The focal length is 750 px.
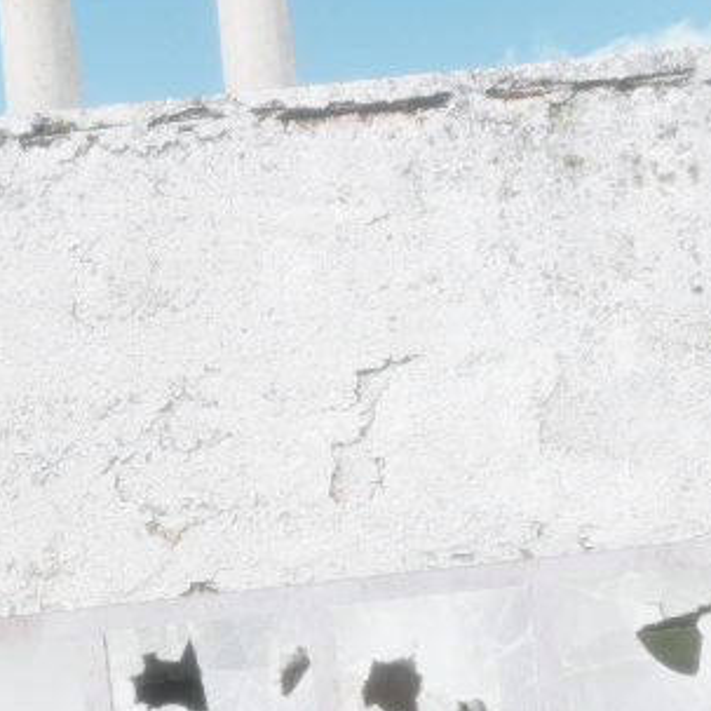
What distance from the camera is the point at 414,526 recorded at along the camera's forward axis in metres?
4.16

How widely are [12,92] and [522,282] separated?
25056 mm

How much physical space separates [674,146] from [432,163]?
1.39 metres

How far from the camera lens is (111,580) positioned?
401 cm

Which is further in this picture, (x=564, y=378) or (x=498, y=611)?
(x=498, y=611)

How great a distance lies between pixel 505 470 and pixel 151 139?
274 cm

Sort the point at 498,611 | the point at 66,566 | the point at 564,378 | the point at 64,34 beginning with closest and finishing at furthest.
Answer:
the point at 66,566
the point at 564,378
the point at 498,611
the point at 64,34

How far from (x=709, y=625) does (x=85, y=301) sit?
1162 cm

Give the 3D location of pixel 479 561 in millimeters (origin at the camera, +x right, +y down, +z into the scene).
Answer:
(703, 1183, 4127)

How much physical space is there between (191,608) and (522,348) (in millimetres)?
2396

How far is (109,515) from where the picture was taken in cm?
409

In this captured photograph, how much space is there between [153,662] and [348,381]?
19566mm

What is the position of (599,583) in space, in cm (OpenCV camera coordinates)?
(732, 689, 2182)

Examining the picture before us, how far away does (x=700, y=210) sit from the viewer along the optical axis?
4.63 metres

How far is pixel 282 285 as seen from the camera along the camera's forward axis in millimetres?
4422

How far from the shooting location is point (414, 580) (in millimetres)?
4123

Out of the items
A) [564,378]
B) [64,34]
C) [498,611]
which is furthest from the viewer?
[64,34]

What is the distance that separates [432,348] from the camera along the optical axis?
438 cm

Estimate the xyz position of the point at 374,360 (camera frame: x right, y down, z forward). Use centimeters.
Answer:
(10, 6, 435)

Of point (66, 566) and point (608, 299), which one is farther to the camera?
point (608, 299)

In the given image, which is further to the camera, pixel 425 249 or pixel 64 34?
pixel 64 34

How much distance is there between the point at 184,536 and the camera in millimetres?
4085

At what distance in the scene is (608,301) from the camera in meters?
4.49
